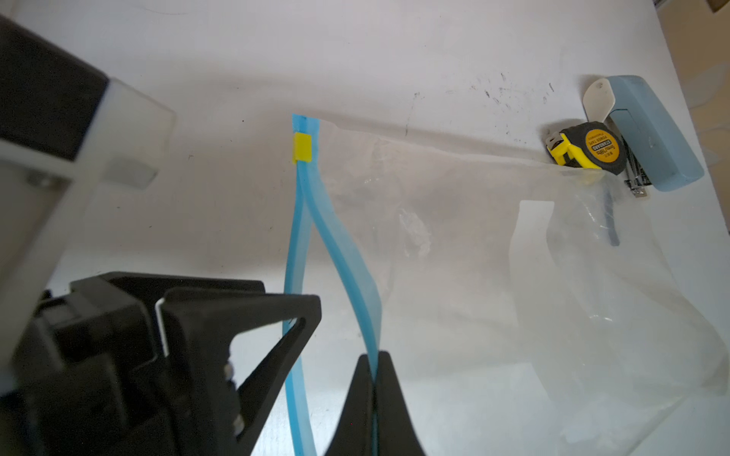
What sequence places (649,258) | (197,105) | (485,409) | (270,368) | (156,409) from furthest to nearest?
(649,258) → (197,105) → (485,409) → (270,368) → (156,409)

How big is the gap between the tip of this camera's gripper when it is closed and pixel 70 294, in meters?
0.12

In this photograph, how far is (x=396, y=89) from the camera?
312 millimetres

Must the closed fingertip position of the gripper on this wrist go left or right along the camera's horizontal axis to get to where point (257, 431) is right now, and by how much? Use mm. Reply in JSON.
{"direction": "left", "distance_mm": 46}

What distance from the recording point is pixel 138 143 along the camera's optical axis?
0.291ft

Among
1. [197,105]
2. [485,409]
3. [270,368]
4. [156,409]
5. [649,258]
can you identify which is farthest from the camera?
[649,258]

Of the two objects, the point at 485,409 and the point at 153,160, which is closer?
the point at 153,160

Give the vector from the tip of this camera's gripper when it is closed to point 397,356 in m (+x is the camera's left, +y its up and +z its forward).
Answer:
(-0.024, -0.071, 0.151)

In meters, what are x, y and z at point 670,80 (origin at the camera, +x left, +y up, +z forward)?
(-0.446, 0.199, 0.384)

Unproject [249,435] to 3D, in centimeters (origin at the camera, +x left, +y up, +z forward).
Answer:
(4.8, -7.8, 9.9)

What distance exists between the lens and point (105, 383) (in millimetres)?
62

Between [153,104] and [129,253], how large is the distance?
0.21m

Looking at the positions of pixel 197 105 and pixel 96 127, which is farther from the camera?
pixel 197 105

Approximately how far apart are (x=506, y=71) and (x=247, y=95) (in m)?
0.33

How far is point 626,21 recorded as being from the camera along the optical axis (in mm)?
400

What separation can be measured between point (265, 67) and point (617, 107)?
16.58 inches

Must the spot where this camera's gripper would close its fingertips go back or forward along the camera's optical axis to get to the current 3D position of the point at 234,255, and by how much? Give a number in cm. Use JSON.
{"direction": "forward", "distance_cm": 15.0}

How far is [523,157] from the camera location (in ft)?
1.04

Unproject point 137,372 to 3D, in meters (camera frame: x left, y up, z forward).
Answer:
(0.078, -0.047, 0.084)

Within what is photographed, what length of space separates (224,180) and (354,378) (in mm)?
245

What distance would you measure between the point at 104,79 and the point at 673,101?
61.4 cm

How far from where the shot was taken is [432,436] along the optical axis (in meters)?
0.23

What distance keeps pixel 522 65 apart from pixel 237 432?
0.45 m

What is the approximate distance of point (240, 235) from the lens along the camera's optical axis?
0.25 meters

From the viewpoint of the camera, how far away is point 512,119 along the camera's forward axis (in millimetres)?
326

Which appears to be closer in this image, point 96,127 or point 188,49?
point 96,127

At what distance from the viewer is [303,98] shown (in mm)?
291
